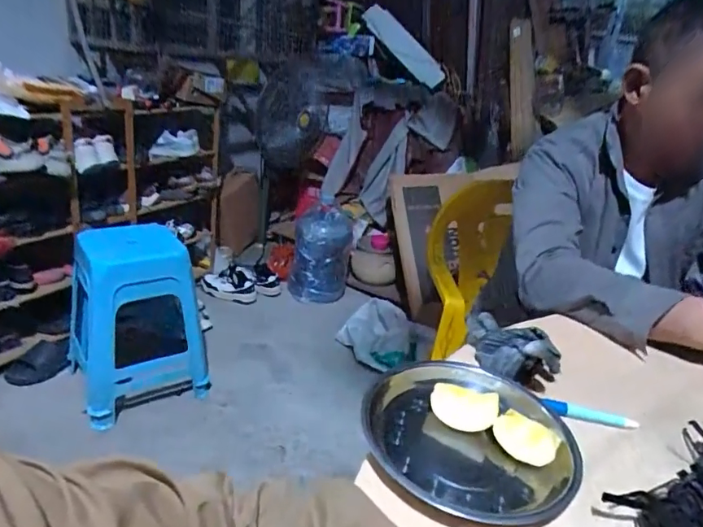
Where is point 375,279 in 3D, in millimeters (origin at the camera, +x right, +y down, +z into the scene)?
(138, 91, 2740)

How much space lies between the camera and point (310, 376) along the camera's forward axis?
1.919m

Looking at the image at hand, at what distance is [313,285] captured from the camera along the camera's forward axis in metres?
2.418

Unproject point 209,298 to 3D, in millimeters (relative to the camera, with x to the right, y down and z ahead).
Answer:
(-706, 176, 2377)

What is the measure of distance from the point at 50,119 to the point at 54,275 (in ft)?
1.892

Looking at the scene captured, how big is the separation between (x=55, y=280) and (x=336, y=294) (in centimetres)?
131.8

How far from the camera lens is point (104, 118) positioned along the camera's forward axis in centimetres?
172.3

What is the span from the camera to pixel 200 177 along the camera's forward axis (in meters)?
2.225

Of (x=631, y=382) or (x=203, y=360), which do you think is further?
(x=203, y=360)

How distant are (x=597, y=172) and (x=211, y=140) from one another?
2015 millimetres

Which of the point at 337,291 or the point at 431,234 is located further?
the point at 337,291

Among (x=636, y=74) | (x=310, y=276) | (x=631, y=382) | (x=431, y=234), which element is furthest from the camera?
(x=310, y=276)

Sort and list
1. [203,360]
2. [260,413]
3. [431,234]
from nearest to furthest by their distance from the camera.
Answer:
[431,234]
[203,360]
[260,413]

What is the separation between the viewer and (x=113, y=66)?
1830mm

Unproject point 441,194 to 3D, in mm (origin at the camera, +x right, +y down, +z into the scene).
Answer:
(463, -354, 2464)

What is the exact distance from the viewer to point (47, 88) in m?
1.576

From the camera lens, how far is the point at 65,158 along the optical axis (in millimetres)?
1592

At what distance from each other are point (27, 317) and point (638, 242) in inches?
77.99

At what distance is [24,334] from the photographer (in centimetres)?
178.3

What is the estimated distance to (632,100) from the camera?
873 millimetres

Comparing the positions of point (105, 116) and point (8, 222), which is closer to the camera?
point (8, 222)

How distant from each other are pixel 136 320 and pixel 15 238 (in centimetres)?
49.8

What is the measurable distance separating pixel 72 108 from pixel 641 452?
75.52 inches
